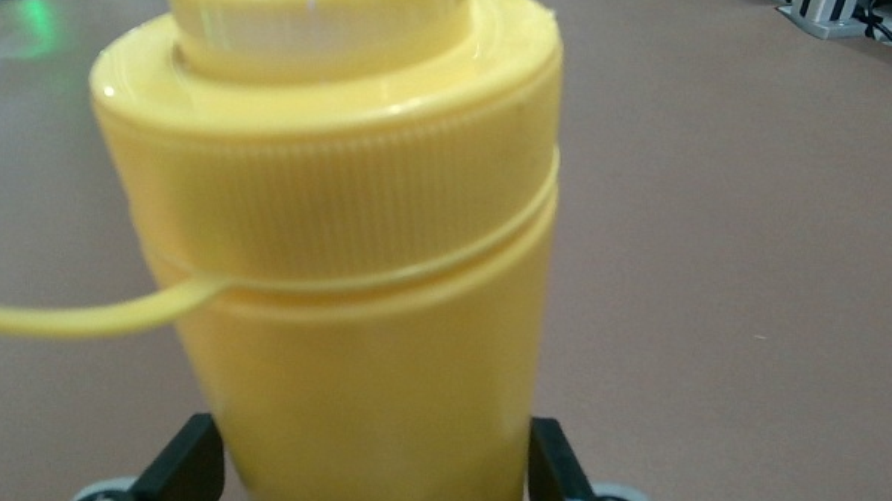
jaw alignment to the yellow squeeze bottle @ 330,133: Left: 0.000 m, then up: 0.081 m.
